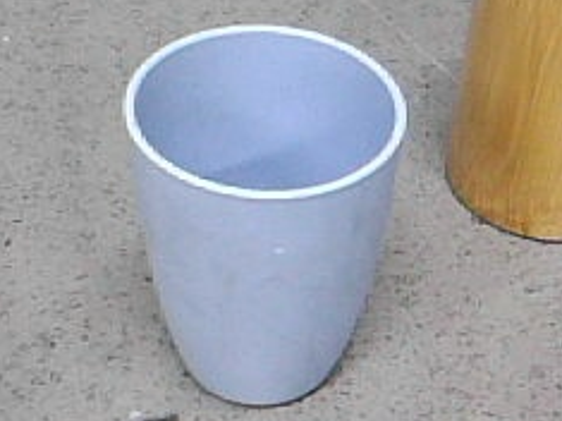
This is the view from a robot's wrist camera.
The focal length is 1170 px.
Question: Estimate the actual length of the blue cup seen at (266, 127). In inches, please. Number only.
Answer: 4.6

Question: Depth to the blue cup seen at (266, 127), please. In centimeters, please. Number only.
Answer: 37.4

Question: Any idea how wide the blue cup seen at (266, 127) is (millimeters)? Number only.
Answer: 69

